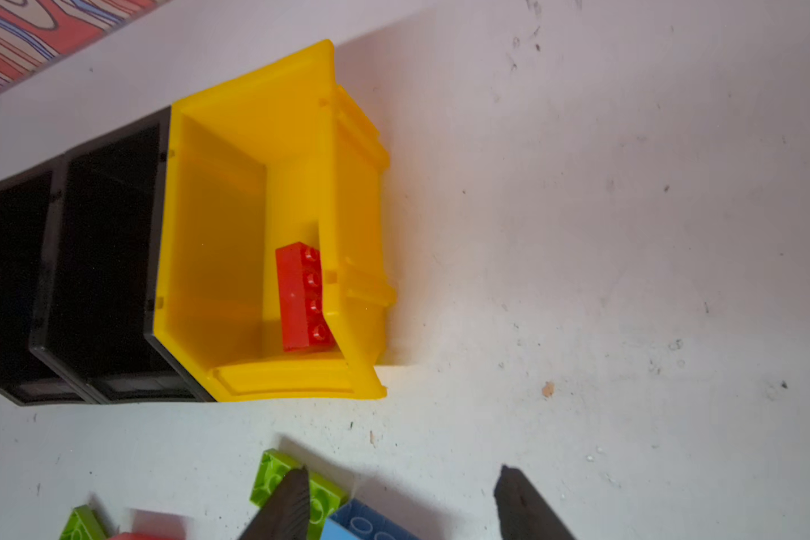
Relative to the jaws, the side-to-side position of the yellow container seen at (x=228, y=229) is 11 cm left.
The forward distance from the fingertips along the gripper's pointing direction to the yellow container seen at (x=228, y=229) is 19 cm.
